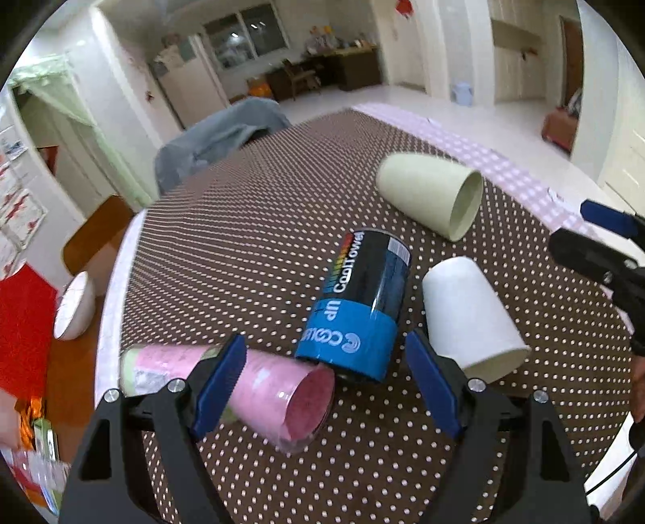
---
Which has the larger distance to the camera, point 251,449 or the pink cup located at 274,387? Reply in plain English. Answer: The farther one is point 251,449.
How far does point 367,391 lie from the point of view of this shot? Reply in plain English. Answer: It's about 17.2 centimetres away.
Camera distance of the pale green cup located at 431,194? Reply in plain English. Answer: The pale green cup located at 431,194 sits about 19.0 centimetres away.
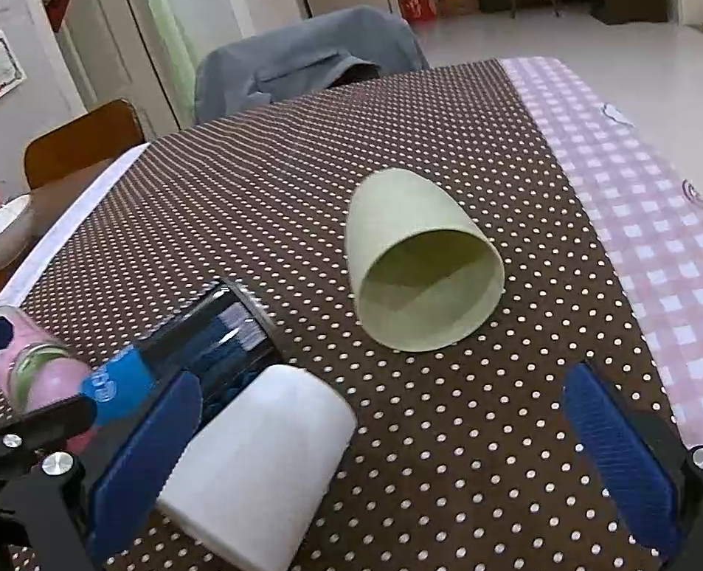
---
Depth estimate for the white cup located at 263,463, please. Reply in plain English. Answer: That's 16.5 centimetres.
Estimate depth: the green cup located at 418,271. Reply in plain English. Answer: Maybe 27.5 centimetres.
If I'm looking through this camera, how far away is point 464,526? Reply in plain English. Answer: Close to 17.3 centimetres.
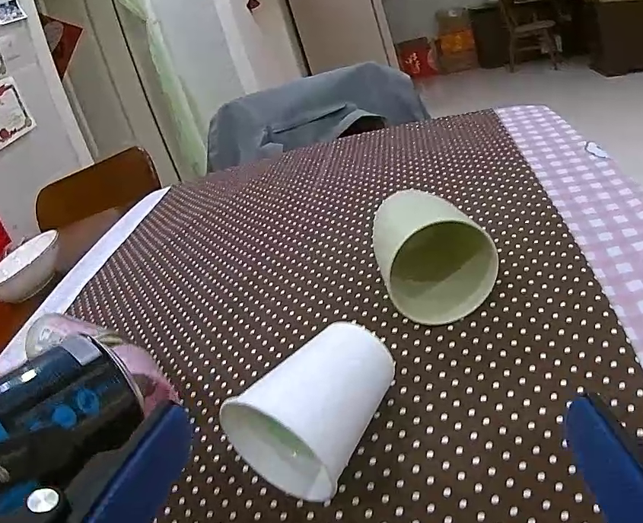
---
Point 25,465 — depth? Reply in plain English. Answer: The camera is 13.8 centimetres from point 25,465.
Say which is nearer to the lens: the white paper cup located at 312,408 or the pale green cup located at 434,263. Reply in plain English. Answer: That's the white paper cup.
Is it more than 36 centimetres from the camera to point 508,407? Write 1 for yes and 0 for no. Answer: 0
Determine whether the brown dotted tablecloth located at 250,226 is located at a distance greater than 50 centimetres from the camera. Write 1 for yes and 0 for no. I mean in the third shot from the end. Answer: 0
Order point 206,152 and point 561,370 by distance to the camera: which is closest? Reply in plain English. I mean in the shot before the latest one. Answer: Should be point 561,370.
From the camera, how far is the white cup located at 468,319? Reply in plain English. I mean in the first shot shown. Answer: 13.3 centimetres, roughly.
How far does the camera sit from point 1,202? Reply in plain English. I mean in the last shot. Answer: It's about 117.7 centimetres away.
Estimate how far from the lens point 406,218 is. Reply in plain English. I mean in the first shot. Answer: Point 406,218 sits about 26.5 centimetres away.
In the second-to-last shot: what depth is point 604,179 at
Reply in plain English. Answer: I'd estimate 31.2 centimetres.
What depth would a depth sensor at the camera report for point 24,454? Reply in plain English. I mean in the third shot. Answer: Maybe 14.0 centimetres.
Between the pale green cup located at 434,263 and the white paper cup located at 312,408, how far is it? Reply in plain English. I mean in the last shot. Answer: ~18.0 centimetres
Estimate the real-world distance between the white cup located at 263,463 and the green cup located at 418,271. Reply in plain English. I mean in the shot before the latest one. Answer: Best guess: 15.4 centimetres.
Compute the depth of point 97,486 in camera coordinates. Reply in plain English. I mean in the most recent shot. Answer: Estimated at 7.6 centimetres.
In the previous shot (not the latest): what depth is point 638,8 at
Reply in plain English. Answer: About 260.3 centimetres.
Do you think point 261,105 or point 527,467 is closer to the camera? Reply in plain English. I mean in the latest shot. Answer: Point 527,467.
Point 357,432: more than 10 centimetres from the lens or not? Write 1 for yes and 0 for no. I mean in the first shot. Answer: 1
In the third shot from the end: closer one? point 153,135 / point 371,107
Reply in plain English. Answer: point 371,107
